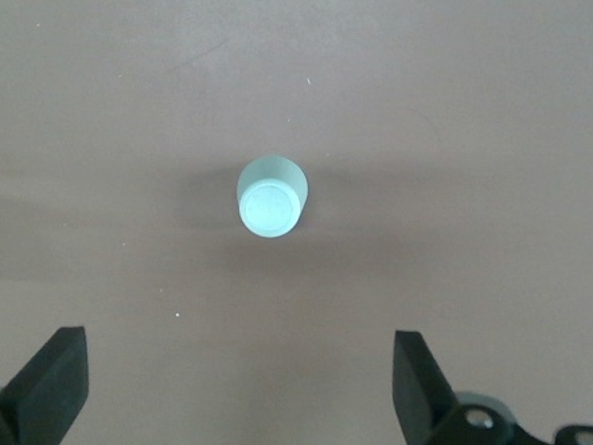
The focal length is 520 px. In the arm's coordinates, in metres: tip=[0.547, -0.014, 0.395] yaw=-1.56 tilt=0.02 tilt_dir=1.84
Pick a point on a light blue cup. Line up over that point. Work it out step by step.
Light blue cup: pixel (272, 182)
Going straight down, the gripper lands at: (272, 175)
Offset right in the picture ≈ 0.000 m
Offset up in the picture ≈ -0.004 m
Picture right, in the arm's axes = (cos(yaw), sin(yaw)) = (cos(-1.56), sin(-1.56)) = (0.011, -1.000)
Picture up, in the arm's axes = (-sin(yaw), cos(yaw)) = (1.000, 0.011)
Move = offset right · picture right + offset up · picture up = 0.000 · (0.011, -1.000) + (-0.004) · (1.000, 0.011) = (-0.004, 0.000) m
Target = tip + move = (0.547, -0.014) + (-0.004, 0.000) = (0.543, -0.014) m
Distance to move = √((-0.004)² + 0.000²) = 0.004 m
Lined up already (within 0.02 m)? 0.004 < 0.02, so yes
